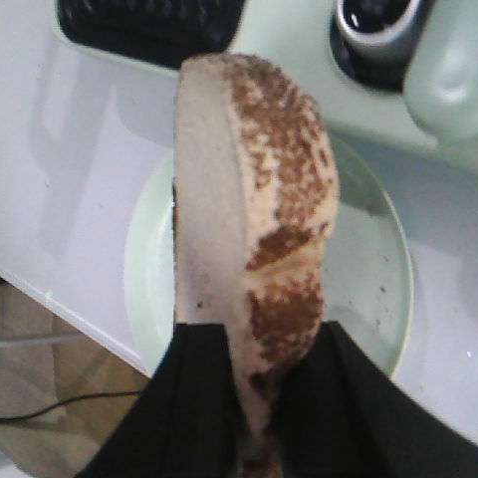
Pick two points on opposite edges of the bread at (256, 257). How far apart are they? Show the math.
Actual size ~ 7.7 cm
Edges: (256, 57), (256, 439)
Apparent size = 439 - 57 = 382 px
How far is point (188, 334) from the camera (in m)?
0.103
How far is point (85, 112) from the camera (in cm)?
35.8
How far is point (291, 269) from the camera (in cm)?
8.9
